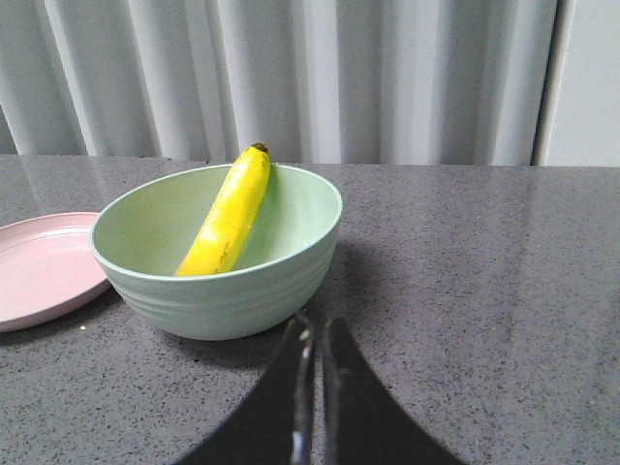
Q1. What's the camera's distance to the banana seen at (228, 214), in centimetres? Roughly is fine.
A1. Roughly 42 cm from the viewpoint.

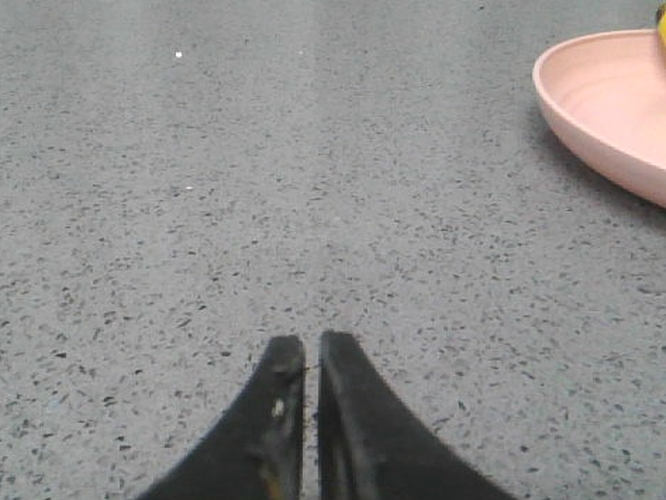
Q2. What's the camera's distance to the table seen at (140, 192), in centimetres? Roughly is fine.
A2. Roughly 27 cm from the viewpoint.

